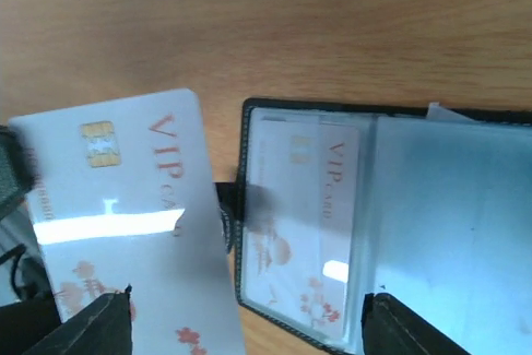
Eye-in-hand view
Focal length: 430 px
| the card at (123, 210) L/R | Left. |
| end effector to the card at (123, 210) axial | 26 mm. |
